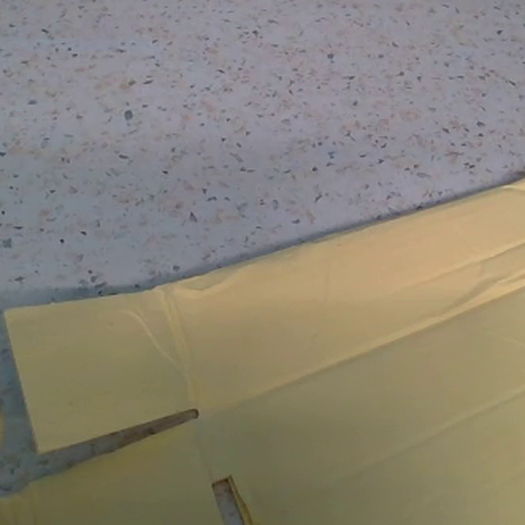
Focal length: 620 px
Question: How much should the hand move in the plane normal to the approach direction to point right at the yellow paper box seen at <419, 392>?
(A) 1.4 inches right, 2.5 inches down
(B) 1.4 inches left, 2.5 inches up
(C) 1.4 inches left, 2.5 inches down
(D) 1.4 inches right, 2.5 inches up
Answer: A

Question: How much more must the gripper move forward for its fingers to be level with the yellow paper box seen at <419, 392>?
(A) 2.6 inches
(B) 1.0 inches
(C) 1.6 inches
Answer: A

